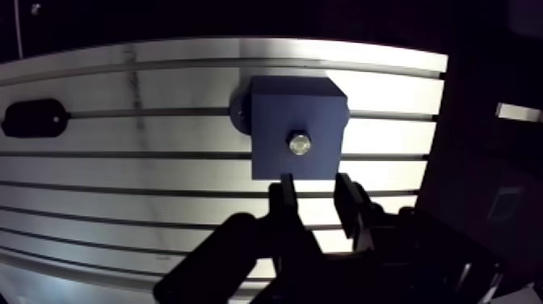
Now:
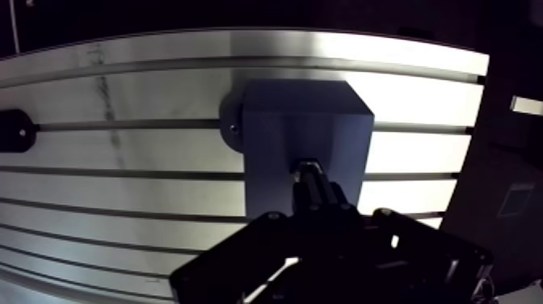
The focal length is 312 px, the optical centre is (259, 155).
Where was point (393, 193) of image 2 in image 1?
[369, 171]
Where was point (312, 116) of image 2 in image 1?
[302, 98]
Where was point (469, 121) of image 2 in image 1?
[434, 110]
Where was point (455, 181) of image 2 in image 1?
[425, 162]
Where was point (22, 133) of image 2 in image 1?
[55, 119]
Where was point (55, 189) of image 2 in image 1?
[80, 171]
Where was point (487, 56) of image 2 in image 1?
[446, 56]
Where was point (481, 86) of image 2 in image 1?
[442, 81]
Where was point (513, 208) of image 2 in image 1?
[502, 211]
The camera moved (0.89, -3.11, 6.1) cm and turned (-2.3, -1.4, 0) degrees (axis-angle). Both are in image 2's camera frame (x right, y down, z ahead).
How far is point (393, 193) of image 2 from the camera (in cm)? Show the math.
Match in image 1: (369, 171)
Lens distortion: too large to triangulate
Estimated depth ≈ 27.7 cm
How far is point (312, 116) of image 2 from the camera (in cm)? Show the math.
Match in image 1: (302, 98)
Lens distortion: small
Corrected for the turn = (302, 98) rotated by (2.3, 1.4, 0) degrees = (310, 85)
Parallax in y = 85 - 116 = -31 px
Pixels from centre = 85 - 155 = -70 px
Depth = (focal length × move down - pixels from centre × move ahead) / parallax = (312 × (-3.11) - (-70) × 6.1) / (-31) = (-970.32 - (-427)) / (-31) = -543.32 / (-31) = 17.5 cm
